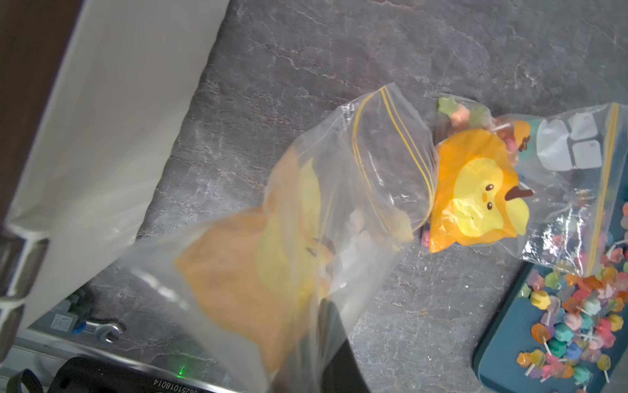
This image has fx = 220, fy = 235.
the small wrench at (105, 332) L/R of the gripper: left
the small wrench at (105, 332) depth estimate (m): 0.211
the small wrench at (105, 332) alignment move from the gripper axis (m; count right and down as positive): (-0.203, 0.121)
